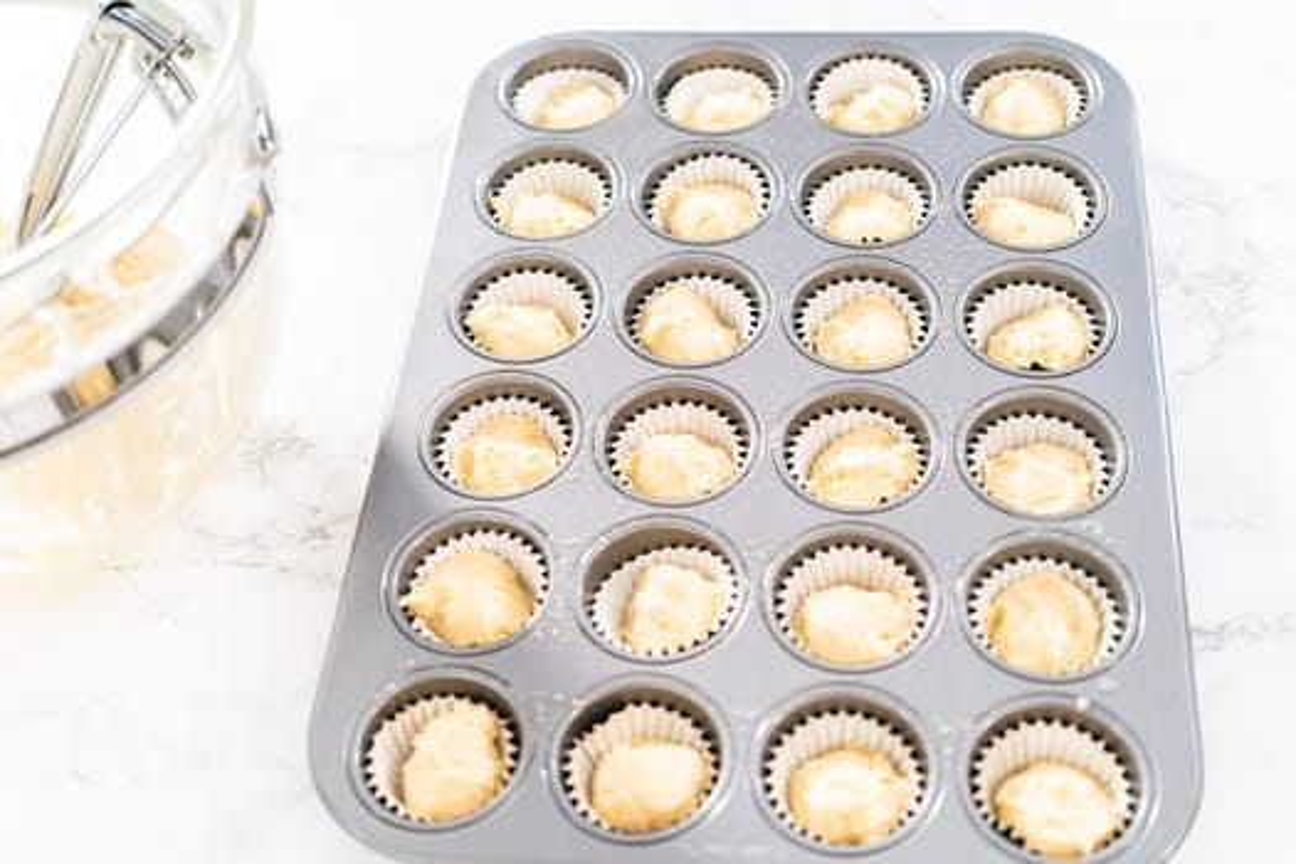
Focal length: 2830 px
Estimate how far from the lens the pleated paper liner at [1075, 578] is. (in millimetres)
It's 831 millimetres away.

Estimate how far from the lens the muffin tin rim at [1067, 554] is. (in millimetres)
It's 833 millimetres away.

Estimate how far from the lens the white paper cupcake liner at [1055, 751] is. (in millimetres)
It's 796 millimetres away.

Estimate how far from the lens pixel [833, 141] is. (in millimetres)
It's 950 millimetres away.

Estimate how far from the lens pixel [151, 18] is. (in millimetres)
It's 808 millimetres away.

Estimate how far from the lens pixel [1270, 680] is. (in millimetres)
It's 830 millimetres away.

